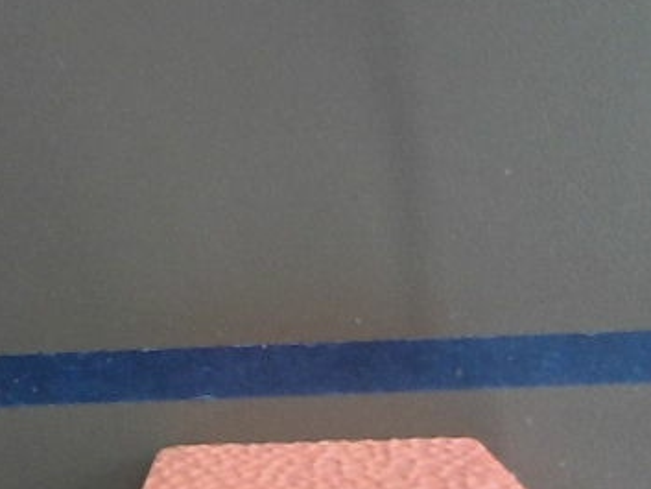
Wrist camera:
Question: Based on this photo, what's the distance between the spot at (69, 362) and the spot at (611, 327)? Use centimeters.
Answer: 10.3 centimetres

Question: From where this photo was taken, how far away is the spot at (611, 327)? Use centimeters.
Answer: 16.8 centimetres

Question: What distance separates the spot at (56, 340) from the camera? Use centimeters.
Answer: 16.0 centimetres

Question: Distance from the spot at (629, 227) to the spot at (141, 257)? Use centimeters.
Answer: 9.3 centimetres

